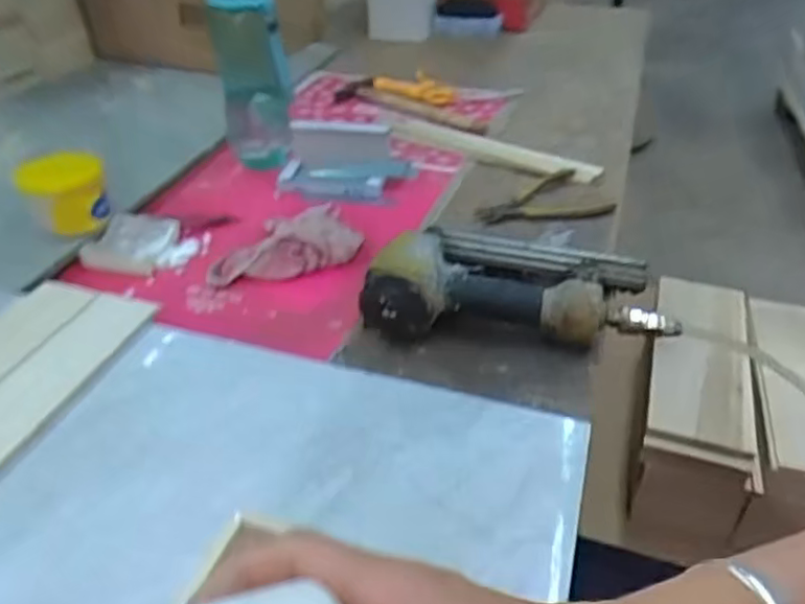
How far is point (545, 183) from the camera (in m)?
0.767
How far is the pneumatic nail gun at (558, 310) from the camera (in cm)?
60.0
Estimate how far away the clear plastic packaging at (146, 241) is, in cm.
69.9
